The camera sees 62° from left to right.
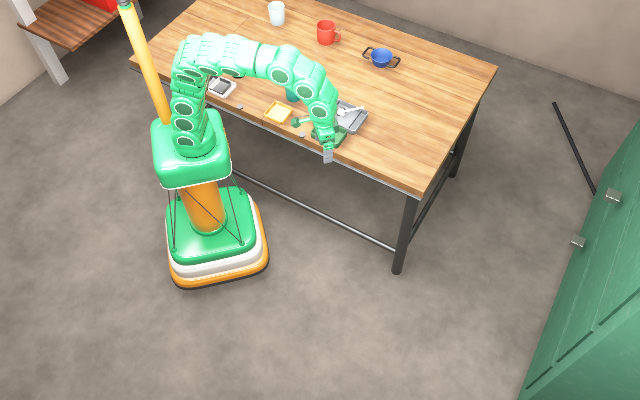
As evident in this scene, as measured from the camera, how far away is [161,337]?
2579 millimetres

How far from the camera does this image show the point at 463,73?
2430 mm

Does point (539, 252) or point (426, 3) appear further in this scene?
point (426, 3)

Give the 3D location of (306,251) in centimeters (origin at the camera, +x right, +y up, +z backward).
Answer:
(-7.2, -27.3, -283.3)

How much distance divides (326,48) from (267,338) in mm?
1415

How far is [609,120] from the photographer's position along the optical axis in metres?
3.32

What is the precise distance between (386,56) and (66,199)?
195.7 cm

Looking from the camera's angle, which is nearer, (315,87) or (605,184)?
(315,87)

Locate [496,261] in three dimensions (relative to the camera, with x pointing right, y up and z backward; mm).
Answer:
(920, -321, -2785)

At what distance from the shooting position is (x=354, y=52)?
252.0 centimetres

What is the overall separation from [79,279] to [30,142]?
3.523 feet

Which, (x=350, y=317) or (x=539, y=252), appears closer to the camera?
(x=350, y=317)

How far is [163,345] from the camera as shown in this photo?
2.56m

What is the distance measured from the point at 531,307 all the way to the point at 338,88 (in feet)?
4.70

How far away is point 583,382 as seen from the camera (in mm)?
1831

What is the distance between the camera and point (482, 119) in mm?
3342

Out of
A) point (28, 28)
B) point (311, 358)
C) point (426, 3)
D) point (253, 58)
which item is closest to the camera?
point (253, 58)

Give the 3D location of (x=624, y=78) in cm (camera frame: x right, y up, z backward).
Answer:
(190.9, 76.2, -334.9)

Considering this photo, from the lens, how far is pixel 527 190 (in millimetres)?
3035

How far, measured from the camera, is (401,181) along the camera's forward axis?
6.871 feet

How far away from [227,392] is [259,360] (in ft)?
0.66

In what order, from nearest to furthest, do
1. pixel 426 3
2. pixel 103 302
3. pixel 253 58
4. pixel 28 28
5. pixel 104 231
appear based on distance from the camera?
pixel 253 58
pixel 103 302
pixel 104 231
pixel 28 28
pixel 426 3

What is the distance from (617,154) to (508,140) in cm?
61.2
